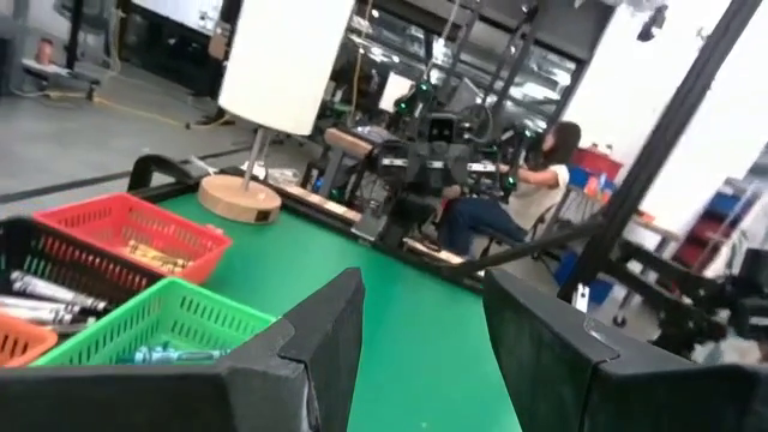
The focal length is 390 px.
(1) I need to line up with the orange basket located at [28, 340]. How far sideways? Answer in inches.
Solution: 10.0 in to the left
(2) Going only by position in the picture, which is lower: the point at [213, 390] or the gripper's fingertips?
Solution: the point at [213, 390]
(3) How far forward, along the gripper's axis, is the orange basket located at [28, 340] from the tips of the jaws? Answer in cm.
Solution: 12.0 cm
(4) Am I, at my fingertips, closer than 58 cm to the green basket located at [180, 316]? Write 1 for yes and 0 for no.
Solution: 1
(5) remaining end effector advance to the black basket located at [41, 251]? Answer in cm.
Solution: 24.3 cm
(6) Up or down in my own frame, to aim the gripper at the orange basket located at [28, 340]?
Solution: down
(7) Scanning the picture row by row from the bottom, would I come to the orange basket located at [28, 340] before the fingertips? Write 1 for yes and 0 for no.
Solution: 1
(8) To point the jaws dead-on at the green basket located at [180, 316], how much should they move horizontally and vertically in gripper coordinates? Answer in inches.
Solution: 8.2 in to the left / 6.2 in down
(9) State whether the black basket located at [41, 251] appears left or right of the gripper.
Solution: left
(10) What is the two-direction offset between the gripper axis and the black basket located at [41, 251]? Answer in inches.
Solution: 13.7 in to the left / 4.0 in down
